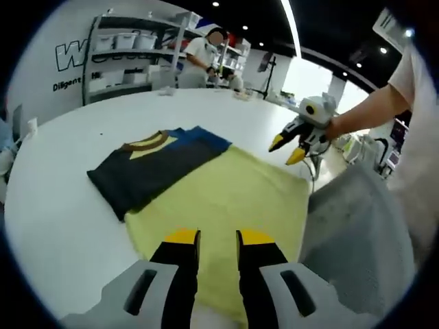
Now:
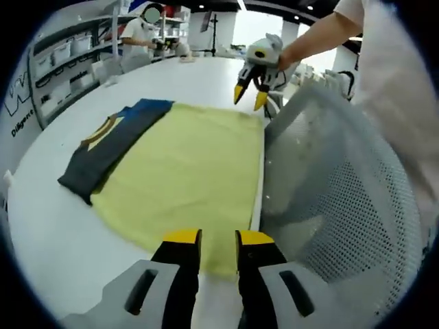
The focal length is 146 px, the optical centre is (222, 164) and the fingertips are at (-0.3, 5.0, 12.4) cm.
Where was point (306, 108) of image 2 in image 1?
[350, 186]
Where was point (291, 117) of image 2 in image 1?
[334, 190]
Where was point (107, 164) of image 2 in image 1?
[152, 188]
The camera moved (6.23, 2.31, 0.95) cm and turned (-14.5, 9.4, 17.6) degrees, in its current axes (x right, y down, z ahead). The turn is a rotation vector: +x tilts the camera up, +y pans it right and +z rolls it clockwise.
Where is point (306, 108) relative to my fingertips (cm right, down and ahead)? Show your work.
Same point in image 1: (350, 186)
Lens distortion: too large to triangulate
Depth ~ 23.1 cm
Right of the camera ~ 16.3 cm
Down from the camera ~ -10.7 cm
From the fingertips = (right, down, depth) - fingertips = (16.3, -10.7, 23.1) - (-0.3, 5.0, 12.4) = (16.6, -15.7, 10.7) cm
Between the fingers? no
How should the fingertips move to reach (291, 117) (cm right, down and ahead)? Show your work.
Same point in image 1: (334, 190)
Lens distortion: too large to triangulate
Depth ~ 27.0 cm
Right of the camera ~ 14.6 cm
Down from the camera ~ -9.8 cm
From the fingertips = (right, down, depth) - fingertips = (14.6, -9.8, 27.0) - (-0.3, 5.0, 12.4) = (14.9, -14.8, 14.6) cm
Between the fingers? no
